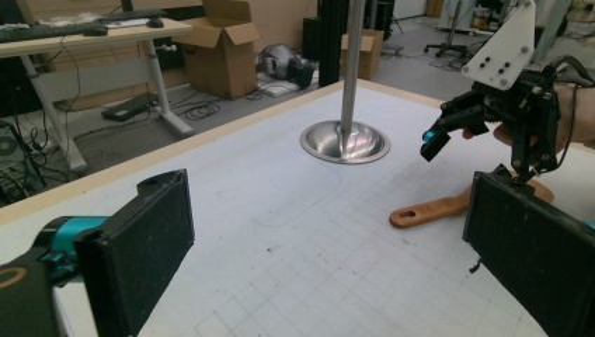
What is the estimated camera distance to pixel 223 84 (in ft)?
7.783

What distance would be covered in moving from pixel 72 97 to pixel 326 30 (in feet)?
4.622

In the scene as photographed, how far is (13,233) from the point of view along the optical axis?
340mm

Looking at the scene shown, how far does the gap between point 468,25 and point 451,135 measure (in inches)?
175.59

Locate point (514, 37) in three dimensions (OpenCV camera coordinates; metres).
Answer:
(0.198, -0.120, 0.276)

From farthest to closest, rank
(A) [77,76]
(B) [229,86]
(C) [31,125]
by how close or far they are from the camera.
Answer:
(B) [229,86] > (C) [31,125] > (A) [77,76]

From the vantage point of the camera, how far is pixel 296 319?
258mm

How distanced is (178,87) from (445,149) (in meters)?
2.569

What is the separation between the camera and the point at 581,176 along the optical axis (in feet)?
1.434

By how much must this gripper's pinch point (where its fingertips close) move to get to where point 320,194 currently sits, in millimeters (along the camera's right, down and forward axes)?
(20, 26, 285)

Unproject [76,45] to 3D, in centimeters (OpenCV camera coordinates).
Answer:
(-91.3, -50.7, 124.6)

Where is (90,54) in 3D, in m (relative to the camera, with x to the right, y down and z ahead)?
(-1.334, -0.737, 1.944)

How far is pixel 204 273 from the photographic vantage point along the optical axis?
296mm

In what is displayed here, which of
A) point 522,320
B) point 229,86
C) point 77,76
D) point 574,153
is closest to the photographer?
point 522,320

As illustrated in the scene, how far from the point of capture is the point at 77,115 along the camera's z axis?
2.148 meters

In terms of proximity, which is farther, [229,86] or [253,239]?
[229,86]

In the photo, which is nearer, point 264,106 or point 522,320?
point 522,320

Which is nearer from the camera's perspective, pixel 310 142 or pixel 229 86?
pixel 310 142

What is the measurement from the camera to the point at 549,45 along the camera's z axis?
2.991 metres

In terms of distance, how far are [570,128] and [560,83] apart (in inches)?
1.85

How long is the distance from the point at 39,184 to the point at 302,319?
5.528 feet

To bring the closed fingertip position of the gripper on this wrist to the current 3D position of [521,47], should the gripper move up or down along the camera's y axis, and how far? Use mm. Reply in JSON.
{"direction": "up", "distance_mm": 115}

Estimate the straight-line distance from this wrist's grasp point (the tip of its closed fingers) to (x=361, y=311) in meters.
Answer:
0.196

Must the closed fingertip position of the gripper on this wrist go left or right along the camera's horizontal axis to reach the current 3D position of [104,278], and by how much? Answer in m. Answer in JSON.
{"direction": "left", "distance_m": 0.046}

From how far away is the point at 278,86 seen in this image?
8.438 ft

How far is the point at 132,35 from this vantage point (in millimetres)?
1374

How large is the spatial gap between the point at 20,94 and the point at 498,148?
244.7cm
